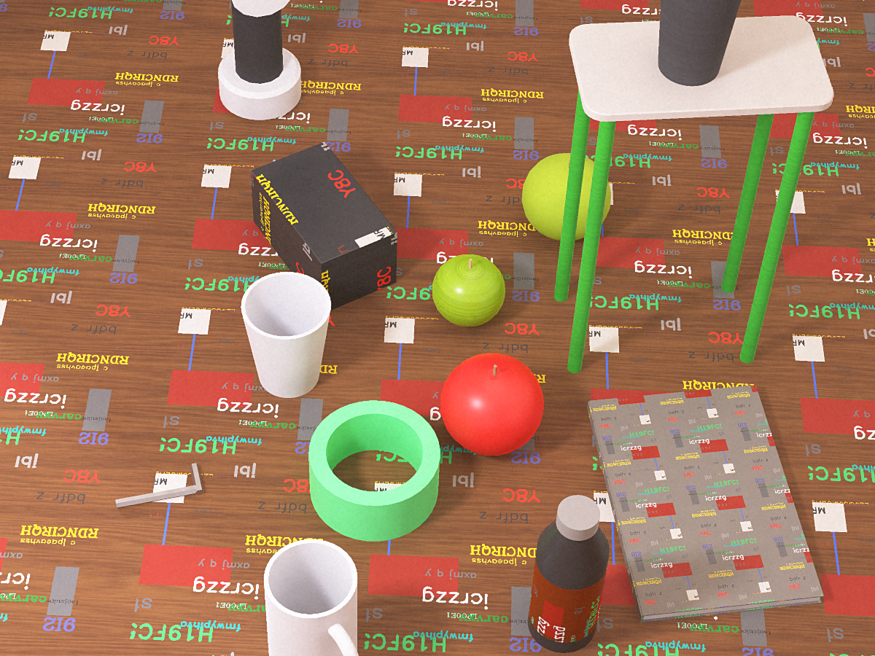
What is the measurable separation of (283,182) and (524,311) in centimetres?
23.7

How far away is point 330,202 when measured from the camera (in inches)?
64.54

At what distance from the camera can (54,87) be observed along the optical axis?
1817 mm

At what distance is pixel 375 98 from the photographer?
5.977ft

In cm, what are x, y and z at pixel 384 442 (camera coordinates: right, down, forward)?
(-4.3, 9.3, 154.2)

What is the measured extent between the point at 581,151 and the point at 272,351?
294 mm

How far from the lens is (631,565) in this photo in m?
1.47

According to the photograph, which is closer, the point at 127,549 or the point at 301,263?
the point at 127,549

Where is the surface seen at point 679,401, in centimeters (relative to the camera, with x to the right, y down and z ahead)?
(20.0, 6.1, 158.0)

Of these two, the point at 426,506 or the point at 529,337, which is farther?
the point at 529,337

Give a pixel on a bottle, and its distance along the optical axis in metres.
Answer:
(569, 577), 1.356 metres

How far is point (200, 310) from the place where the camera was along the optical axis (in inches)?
64.64

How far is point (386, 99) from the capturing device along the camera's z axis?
5.976 ft

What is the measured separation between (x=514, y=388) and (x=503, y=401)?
15 mm

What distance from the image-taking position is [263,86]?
1.78 metres

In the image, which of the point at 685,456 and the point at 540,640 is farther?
the point at 685,456

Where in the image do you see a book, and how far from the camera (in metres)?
(701, 504), 1.513 metres

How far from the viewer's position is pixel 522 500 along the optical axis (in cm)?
152.3

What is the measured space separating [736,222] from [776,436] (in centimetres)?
18.5
